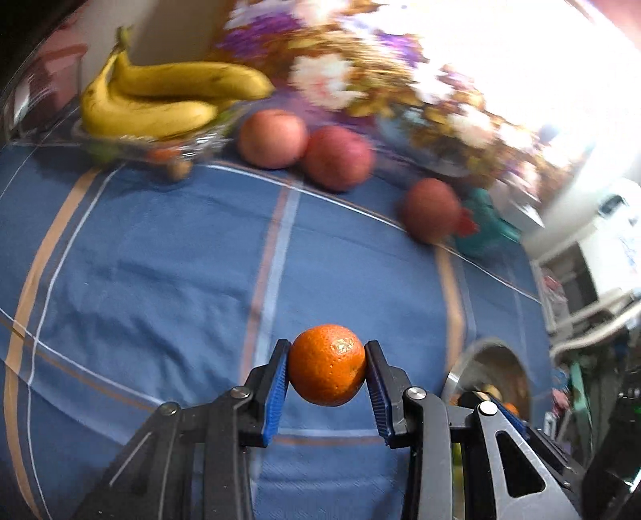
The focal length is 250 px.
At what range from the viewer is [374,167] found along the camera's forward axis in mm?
305

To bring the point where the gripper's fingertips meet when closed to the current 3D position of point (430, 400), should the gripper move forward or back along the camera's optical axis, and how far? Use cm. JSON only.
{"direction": "back", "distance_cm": 6.2}

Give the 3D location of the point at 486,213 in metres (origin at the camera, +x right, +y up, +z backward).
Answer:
(0.222, 0.092, -0.276)

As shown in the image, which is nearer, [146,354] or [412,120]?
[146,354]

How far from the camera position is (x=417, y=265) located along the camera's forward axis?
0.265m

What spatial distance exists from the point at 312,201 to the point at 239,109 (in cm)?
12.7

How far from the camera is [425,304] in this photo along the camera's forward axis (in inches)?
9.60

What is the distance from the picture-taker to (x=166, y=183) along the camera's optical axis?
18.5cm

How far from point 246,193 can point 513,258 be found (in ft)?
1.768

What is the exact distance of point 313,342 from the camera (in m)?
0.099

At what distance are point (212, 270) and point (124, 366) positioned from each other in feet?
0.332

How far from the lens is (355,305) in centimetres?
21.3

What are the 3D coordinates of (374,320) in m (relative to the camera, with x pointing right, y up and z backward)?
(0.045, -0.035, -0.214)

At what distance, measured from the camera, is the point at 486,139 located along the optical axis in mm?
244

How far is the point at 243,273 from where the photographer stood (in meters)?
0.185

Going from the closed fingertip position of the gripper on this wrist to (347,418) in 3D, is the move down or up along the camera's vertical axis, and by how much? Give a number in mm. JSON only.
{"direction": "down", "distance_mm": 72}

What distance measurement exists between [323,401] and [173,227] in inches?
6.94

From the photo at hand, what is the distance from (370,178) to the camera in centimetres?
30.9

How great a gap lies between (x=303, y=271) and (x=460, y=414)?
16.3cm

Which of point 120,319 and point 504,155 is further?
point 504,155

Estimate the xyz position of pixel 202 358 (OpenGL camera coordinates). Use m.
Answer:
(-0.084, -0.053, -0.148)

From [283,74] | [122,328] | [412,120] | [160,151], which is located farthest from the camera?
[412,120]

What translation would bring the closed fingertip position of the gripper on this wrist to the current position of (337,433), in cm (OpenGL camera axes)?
(1.0, -8.2, -3.1)

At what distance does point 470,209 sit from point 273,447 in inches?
14.63

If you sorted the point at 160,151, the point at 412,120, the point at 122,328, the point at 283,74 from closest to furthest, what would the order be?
the point at 122,328
the point at 160,151
the point at 283,74
the point at 412,120

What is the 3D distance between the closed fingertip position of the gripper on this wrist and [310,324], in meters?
0.061

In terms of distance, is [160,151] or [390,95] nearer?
[160,151]
